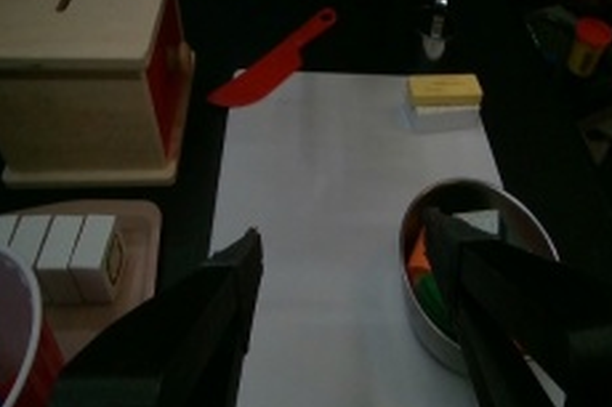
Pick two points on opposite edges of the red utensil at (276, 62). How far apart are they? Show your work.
Physical size ≈ 3.3 cm
Edge pixels: (268, 51), (285, 75)
Size in the image = √((285 − 268)² + (75 − 51)²) = 29 px
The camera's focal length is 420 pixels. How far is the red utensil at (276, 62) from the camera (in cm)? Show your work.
Distance from the camera = focal length × physical size / size in the image = 420 × 3.3 / 29 = 47.8 cm
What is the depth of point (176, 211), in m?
0.358
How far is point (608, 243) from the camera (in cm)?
37.0
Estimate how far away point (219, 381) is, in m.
0.112
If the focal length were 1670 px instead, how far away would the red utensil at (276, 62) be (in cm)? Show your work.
Distance from the camera = focal length × physical size / size in the image = 1670 × 3.3 / 29 = 190.0 cm
